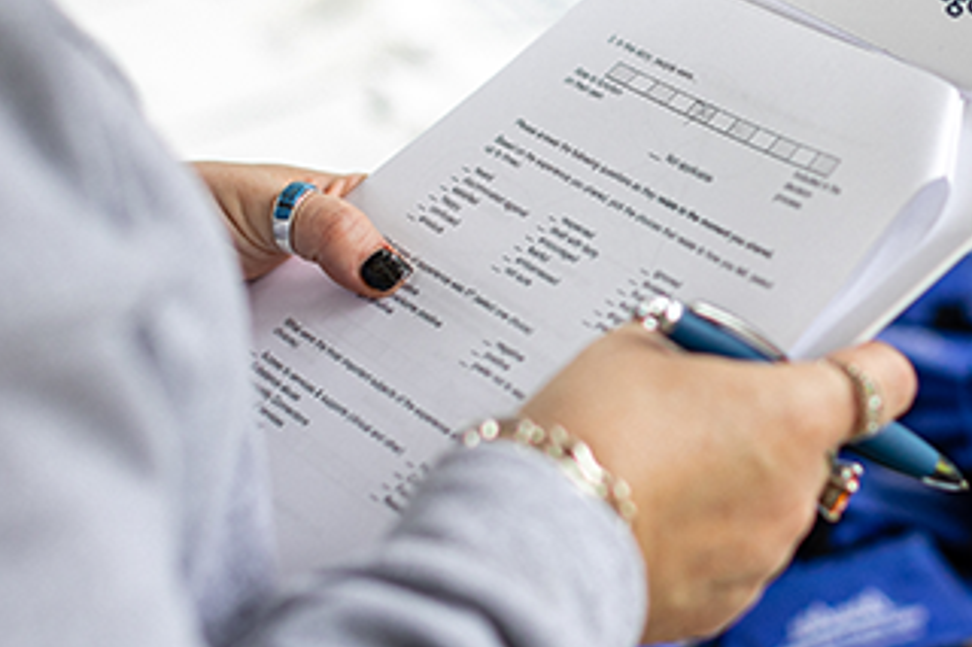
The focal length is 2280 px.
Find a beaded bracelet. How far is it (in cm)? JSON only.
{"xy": [560, 457], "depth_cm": 67.9}
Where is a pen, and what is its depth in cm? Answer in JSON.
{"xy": [760, 347], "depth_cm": 73.0}
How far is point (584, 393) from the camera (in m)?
0.704
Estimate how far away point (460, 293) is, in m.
0.789
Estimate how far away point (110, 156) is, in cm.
59.8
